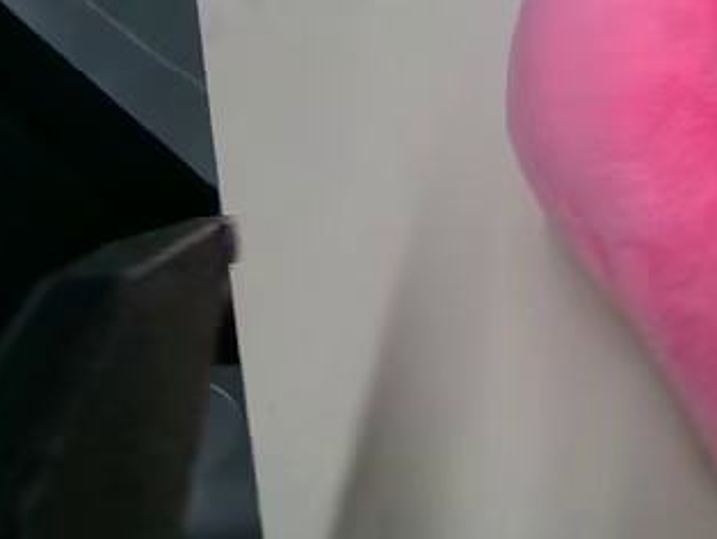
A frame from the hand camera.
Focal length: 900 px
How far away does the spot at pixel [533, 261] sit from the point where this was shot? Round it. From the look of it, the spot at pixel [533, 261] is 0.15 m from the camera.
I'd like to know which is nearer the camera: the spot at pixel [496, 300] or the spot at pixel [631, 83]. Of the spot at pixel [631, 83] and the spot at pixel [496, 300], the one nearer the lens is the spot at pixel [631, 83].
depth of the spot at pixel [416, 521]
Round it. In camera coordinates, the spot at pixel [416, 521] has a depth of 0.14 m.
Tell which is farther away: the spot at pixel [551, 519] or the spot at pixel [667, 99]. Of the pair the spot at pixel [551, 519] and the spot at pixel [667, 99], the one farther out is the spot at pixel [551, 519].
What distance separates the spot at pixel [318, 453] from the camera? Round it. In this image, the depth of the spot at pixel [318, 453] is roughly 0.16 m.
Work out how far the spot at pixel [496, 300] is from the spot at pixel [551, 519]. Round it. A straight line from the spot at pixel [496, 300] to the spot at pixel [551, 519] would be 0.04 m long.
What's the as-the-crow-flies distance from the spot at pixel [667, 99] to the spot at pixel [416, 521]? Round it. A string stretched from the spot at pixel [667, 99] to the spot at pixel [416, 521] would measure 0.08 m.
